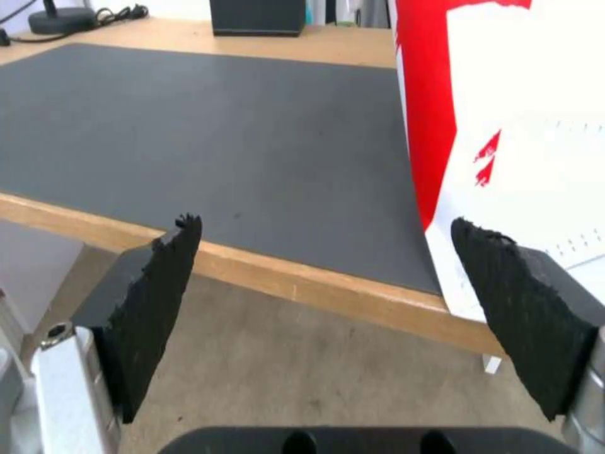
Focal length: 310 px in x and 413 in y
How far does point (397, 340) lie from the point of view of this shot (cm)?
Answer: Point (397, 340) sits about 121 cm away.
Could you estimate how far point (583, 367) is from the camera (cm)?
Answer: It's roughly 8 cm from the lens.
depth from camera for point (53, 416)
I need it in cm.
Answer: 6 cm.
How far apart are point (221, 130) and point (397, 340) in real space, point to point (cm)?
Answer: 103 cm
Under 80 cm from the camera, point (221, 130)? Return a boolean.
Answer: true
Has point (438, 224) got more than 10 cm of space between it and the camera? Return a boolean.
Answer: true
